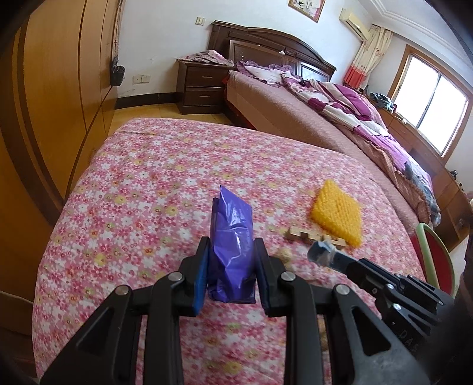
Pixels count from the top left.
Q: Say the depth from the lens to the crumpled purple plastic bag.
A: approximately 10.8 cm
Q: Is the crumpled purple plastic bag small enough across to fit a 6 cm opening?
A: yes
